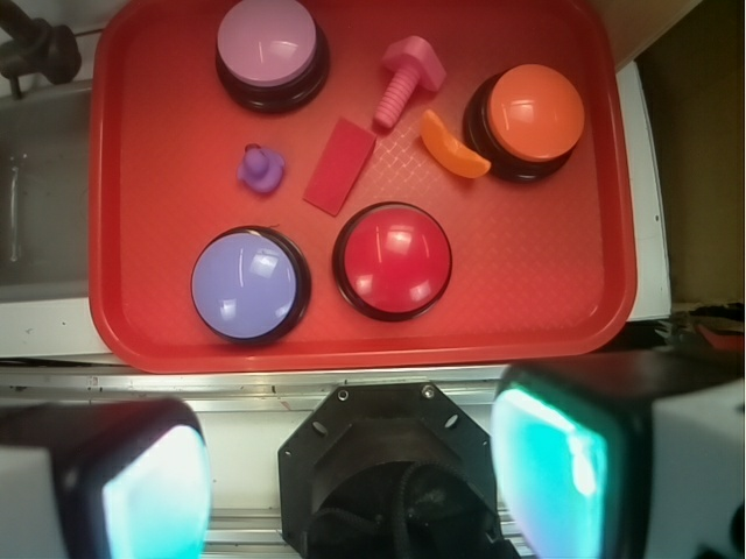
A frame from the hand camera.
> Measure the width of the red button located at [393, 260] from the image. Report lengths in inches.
3.3 in
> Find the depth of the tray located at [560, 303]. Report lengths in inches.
11.5 in
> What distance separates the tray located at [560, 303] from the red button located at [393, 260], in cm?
13.9 cm
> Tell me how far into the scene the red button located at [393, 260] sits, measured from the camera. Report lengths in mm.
259 mm
